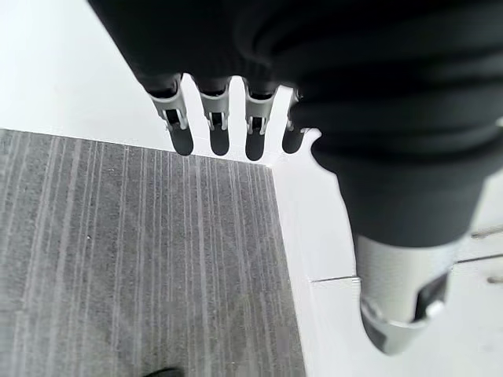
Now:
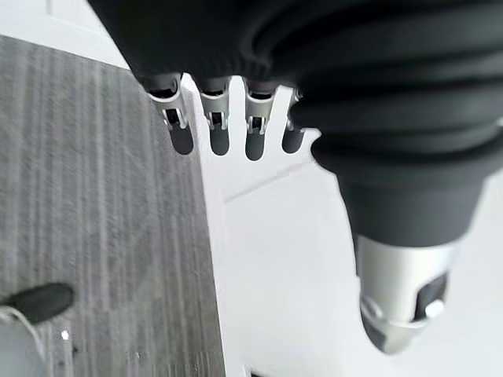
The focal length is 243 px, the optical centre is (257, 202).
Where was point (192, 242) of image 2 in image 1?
[280, 320]
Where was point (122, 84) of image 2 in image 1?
[216, 172]
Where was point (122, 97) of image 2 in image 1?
[216, 184]
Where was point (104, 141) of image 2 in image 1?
[204, 226]
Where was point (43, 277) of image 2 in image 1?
[160, 362]
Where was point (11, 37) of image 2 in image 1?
[135, 146]
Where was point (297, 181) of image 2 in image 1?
hidden
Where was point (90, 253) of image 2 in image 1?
[195, 336]
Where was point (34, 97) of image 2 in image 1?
[154, 195]
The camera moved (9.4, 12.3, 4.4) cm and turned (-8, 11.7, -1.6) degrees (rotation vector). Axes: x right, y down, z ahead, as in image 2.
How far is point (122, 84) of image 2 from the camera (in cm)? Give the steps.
Same point in image 1: (216, 172)
Lens distortion: small
Corrected for the turn = (216, 172) rotated by (8, -11.7, 1.6) degrees = (162, 132)
Shift in y = 132 - 84 = 48 px
Pixels from centre = 132 - 202 = -70 px
Depth = (focal length × move down - pixels from centre × move ahead) / shift = (243 × 12.3 - (-70) × 4.4) / 48 = (2988.9 - (-308)) / 48 = 3296.9 / 48 = 68.7 cm
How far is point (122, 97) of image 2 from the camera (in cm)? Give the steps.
Same point in image 1: (216, 184)
Lens distortion: small
Corrected for the turn = (216, 184) rotated by (8, -11.7, 1.6) degrees = (162, 145)
Shift in y = 145 - 97 = 48 px
Pixels from centre = 145 - 202 = -57 px
Depth = (focal length × move down - pixels from centre × move ahead) / shift = (243 × 12.3 - (-57) × 4.4) / 48 = (2988.9 - (-250.8)) / 48 = 3239.7 / 48 = 67.5 cm
